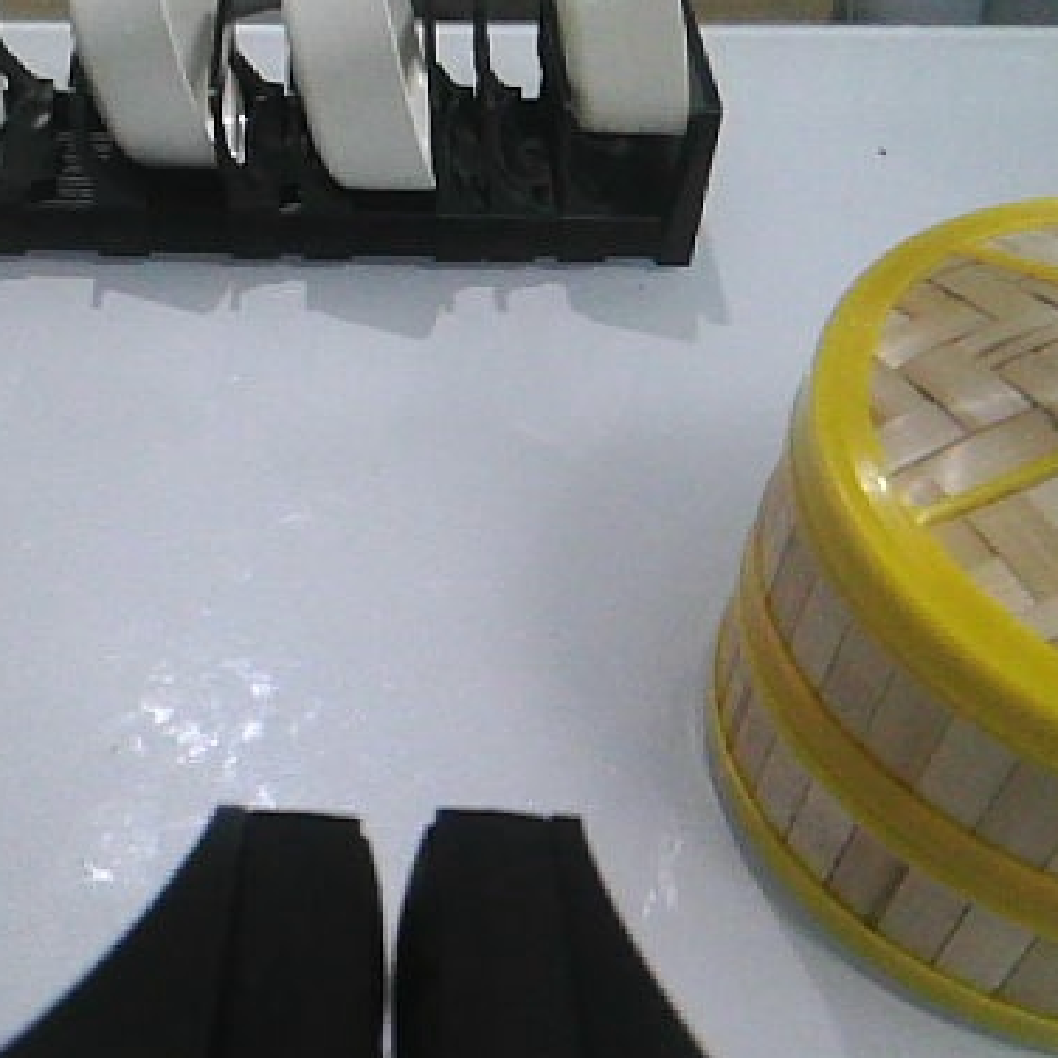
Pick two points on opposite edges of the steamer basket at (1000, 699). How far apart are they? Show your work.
True size ~ 23.9 cm
Edge pixels: (1000, 209), (1000, 1028)
Apparent size = 1028 - 209 = 819 px
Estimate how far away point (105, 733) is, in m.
0.47
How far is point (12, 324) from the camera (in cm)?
61.3
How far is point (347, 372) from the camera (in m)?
0.60
